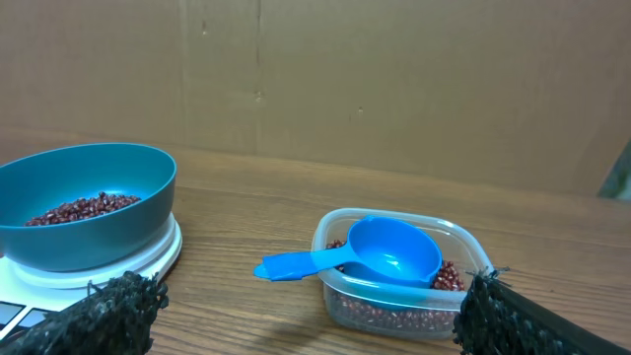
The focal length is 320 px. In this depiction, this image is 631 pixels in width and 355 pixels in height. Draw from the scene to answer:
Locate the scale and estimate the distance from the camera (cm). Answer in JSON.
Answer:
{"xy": [147, 259], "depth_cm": 30.5}

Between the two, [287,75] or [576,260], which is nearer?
[576,260]

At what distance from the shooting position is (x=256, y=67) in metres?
0.568

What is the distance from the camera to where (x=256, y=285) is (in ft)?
1.093

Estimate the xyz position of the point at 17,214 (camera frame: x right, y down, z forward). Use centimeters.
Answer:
(-29.2, 3.8, 31.3)

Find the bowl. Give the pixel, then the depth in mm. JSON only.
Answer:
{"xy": [84, 202], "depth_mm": 332}

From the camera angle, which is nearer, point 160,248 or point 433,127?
point 160,248

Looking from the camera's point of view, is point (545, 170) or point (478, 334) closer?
point (478, 334)

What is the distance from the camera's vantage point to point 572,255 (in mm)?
420

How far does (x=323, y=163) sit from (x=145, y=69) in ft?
1.245

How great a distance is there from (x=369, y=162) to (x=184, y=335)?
0.434 m

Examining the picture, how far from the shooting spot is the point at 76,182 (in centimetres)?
36.4

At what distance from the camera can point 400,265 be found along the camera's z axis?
0.317m

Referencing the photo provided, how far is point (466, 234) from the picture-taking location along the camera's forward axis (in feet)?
1.035

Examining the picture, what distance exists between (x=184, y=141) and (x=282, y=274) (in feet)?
1.611

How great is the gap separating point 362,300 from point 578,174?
0.545m

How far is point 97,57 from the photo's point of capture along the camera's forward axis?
0.598 meters

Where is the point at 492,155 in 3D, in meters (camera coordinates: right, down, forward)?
(0.324, -0.037, 0.574)

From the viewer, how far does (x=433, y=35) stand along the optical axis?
0.509 meters
